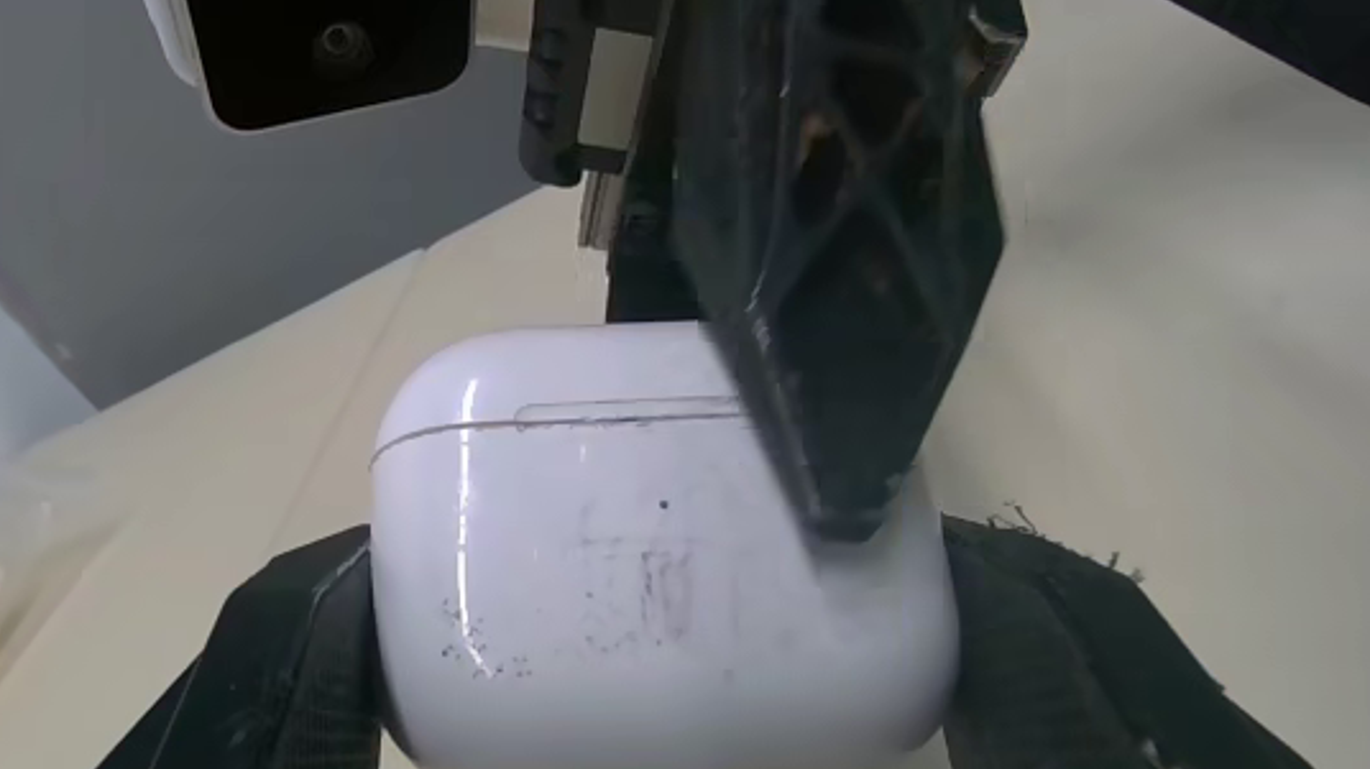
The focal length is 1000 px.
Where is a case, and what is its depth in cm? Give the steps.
Location: (650, 568)
Edges: (374, 578), (943, 545)
Span in the image = sqrt((943 - 374)^2 + (578 - 545)^2) = 570 px
True span ≈ 4.8 cm
Depth = focal length * true span / span in the image = 1000 * 4.8 / 570 = 8.4 cm
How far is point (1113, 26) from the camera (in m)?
0.389
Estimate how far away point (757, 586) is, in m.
0.080
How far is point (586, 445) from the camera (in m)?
0.086
